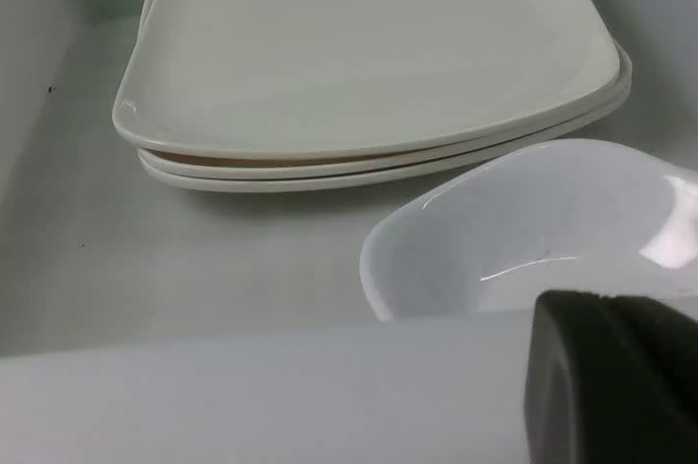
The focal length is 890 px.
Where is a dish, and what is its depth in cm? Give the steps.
Location: (300, 36)
Opposite edges: (124, 76), (595, 11)
Size in the image = sqrt((595 - 124)**2 + (76 - 11)**2) = 475 px
True size ~ 22.9 cm
Distance = focal length * true size / size in the image = 890 * 22.9 / 475 = 42.9 cm
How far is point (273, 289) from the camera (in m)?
0.359
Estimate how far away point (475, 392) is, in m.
0.128
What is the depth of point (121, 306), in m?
0.364
